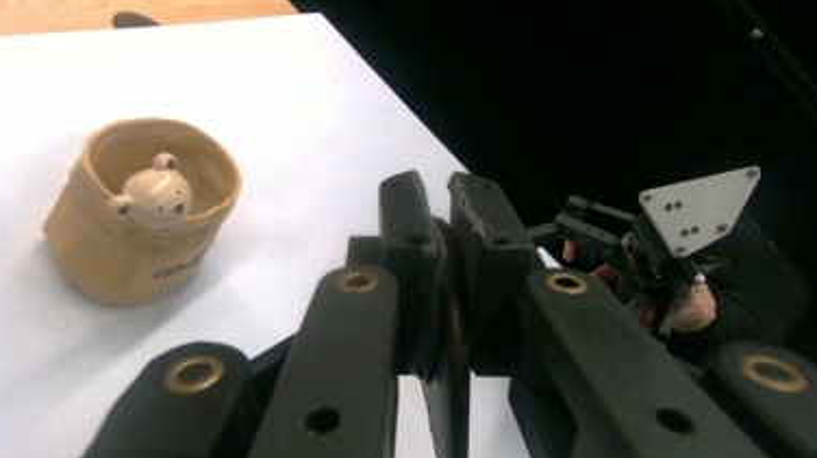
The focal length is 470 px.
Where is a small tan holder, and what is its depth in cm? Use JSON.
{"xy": [124, 261], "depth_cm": 23.4}
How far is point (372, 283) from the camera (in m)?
0.08
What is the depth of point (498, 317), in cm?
8.9
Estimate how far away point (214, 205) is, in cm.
28.1
